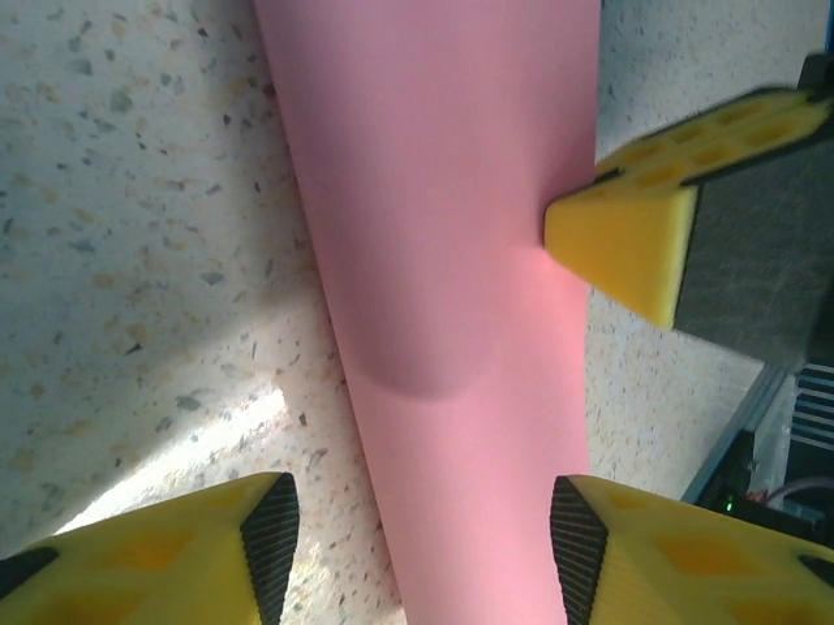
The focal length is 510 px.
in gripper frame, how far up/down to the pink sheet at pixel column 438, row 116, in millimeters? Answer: up 61
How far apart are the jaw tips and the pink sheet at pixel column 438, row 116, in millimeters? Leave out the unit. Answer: 76
